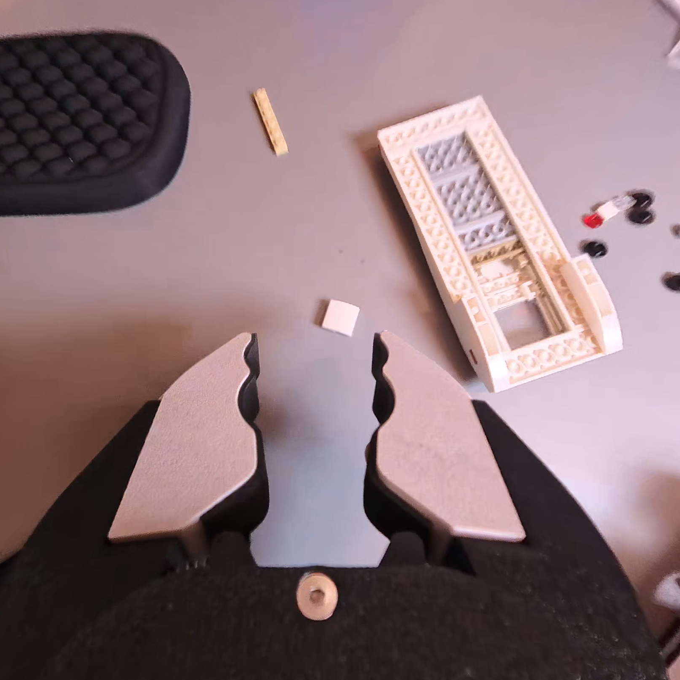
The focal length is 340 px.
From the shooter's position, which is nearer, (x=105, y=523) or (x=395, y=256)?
(x=105, y=523)

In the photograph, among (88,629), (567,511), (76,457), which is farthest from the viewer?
(76,457)

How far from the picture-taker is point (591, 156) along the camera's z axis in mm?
219

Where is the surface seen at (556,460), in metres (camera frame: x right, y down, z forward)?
(0.107, 0.061, 0.175)

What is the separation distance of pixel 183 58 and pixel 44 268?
17.4cm

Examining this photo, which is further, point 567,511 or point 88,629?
point 567,511

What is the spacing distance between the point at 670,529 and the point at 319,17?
366 mm

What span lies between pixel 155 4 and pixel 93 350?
26.2 centimetres

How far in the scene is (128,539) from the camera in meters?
0.056

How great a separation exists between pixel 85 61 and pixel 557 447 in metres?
0.362

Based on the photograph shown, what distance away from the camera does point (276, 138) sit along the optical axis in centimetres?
22.1

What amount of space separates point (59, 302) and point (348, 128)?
0.211 m

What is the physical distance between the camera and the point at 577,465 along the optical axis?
17.4 cm

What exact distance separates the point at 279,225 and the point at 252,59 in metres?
0.129

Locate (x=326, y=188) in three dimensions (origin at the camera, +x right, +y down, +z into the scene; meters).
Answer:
(-0.010, -0.093, 0.216)

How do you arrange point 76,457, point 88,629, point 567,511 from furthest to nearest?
point 76,457
point 567,511
point 88,629

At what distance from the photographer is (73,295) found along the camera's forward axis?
19.9 centimetres

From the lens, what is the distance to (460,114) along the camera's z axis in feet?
0.695

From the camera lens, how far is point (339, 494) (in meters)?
0.170

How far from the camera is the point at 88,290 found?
199mm

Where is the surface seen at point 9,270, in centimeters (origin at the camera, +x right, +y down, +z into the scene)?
(-20.8, -4.4, 20.3)

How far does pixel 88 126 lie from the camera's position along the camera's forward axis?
20.6cm
